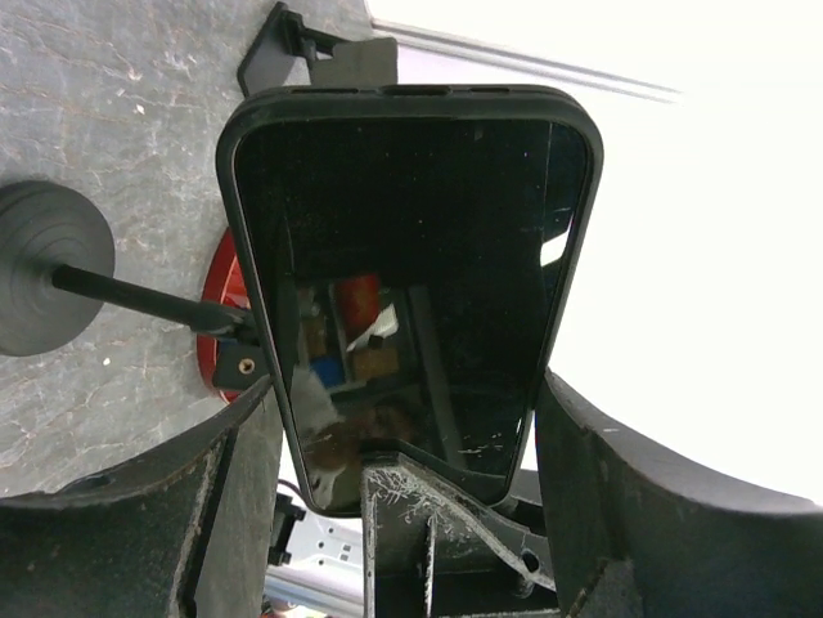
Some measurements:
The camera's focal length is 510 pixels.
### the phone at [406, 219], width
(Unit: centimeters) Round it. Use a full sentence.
To grasp the phone at [406, 219], the gripper must open about 7cm.

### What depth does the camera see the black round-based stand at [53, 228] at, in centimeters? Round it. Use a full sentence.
The black round-based stand at [53, 228] appears at a camera distance of 31cm.

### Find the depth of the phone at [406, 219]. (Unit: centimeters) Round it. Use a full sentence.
The phone at [406, 219] lies at roughly 10cm from the camera.

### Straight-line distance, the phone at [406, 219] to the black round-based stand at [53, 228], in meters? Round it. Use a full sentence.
The estimated distance from the black round-based stand at [53, 228] to the phone at [406, 219] is 0.31m.

